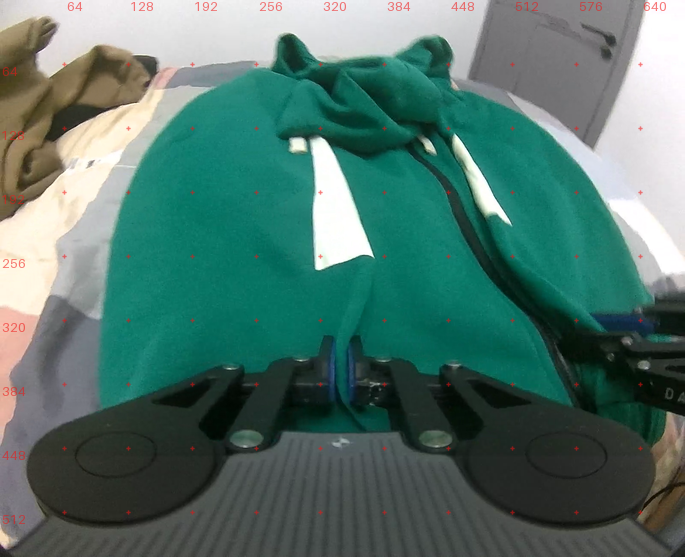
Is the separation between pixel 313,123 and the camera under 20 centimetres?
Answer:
nope
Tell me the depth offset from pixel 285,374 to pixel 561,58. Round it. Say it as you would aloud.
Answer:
seventy-four centimetres
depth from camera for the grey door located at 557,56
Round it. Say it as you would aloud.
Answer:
eighty-five centimetres
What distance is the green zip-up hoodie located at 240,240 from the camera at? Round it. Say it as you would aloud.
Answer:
nineteen centimetres
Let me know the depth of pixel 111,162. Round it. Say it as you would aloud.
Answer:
thirty centimetres
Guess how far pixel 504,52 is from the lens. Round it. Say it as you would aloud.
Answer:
one hundred fifteen centimetres
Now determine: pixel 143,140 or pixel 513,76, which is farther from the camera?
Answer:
pixel 513,76
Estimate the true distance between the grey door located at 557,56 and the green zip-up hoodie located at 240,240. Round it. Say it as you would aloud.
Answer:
one hundred forty-four centimetres
